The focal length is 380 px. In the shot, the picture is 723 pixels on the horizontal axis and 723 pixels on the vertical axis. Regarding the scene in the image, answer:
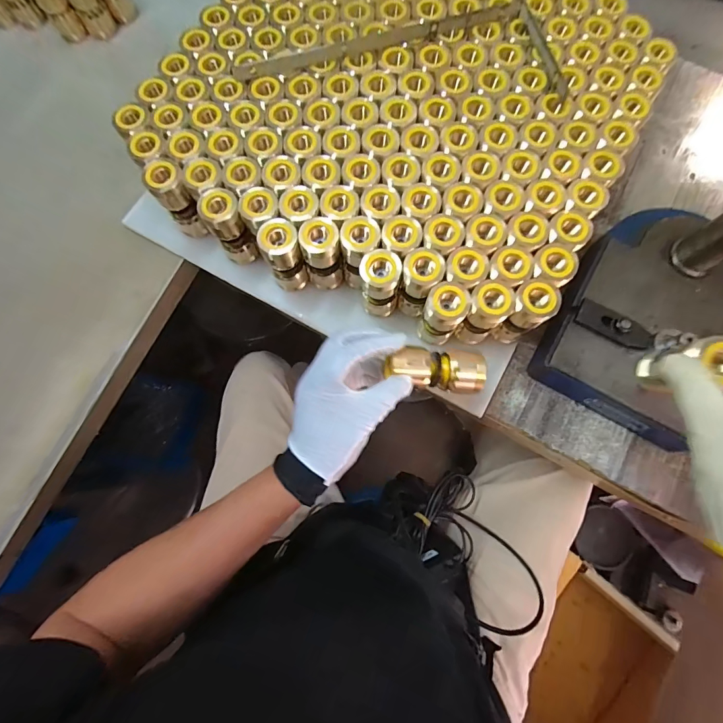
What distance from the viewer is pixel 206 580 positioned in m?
0.33

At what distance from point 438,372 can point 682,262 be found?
12.18 inches

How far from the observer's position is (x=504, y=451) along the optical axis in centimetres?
64.2

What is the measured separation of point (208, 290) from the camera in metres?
1.12

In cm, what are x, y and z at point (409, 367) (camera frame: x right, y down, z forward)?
(4.2, 0.5, 33.4)

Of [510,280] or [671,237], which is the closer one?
[510,280]

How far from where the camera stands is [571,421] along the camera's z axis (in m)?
0.43

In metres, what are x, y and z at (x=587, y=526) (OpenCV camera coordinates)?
(0.569, 0.416, 0.956)

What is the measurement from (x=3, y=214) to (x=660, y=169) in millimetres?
882

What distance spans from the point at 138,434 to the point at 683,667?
46.21 inches

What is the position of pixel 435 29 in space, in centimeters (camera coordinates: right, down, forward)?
(8.5, -38.4, 43.9)

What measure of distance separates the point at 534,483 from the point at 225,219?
0.51 meters

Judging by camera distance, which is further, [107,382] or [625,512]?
[625,512]

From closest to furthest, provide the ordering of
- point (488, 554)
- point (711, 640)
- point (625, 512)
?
point (711, 640)
point (488, 554)
point (625, 512)

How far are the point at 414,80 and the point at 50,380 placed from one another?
20.90 inches

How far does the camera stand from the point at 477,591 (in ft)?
1.61

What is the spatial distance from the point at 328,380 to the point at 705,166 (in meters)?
0.59

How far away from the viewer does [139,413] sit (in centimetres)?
105.6

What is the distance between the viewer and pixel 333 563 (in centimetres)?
43.5

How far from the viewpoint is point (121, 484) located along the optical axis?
1.08 m

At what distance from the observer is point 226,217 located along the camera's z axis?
1.285 feet

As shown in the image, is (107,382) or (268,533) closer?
(268,533)

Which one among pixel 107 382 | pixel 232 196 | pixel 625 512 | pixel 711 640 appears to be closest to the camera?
pixel 711 640
